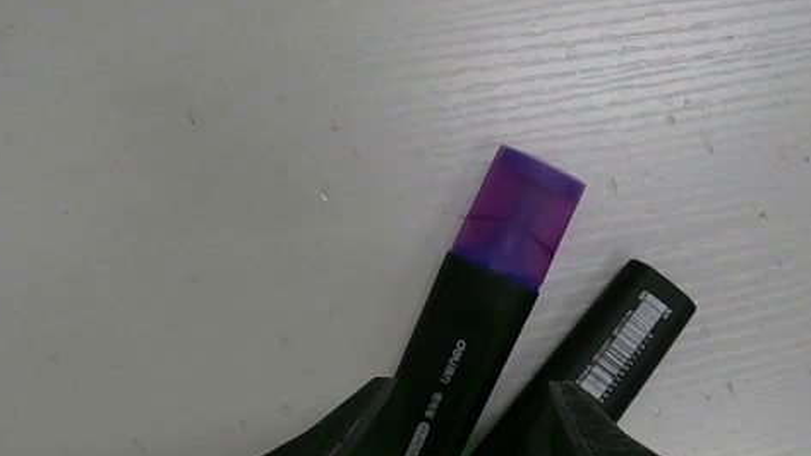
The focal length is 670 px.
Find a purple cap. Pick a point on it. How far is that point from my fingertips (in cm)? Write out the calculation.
Where the fingertips would meet: at (472, 393), depth ≈ 14.9 cm
Purple cap: at (522, 208), depth ≈ 17.6 cm
Forward = object depth - fingertip depth = 17.6 - 14.9 = 2.7 cm
Right of the fingertips ≈ 1.2 cm
Down from the fingertips ≈ -4.5 cm
Total distance = √(forward² + right² + down²) = √(2.7² + 1.2² + (-4.5)²) = 5.4 cm
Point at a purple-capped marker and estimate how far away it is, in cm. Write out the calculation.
Pixel: (496, 266)
Edges: (420, 315), (507, 356)
Size in the image = √((507 - 420)² + (356 - 315)²) = 96 px
Actual size ≈ 2.6 cm
Distance = focal length × actual size / size in the image = 670 × 2.6 / 96 = 18.1 cm
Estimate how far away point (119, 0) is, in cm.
18.2
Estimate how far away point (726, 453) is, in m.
0.201
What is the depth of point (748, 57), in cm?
19.2
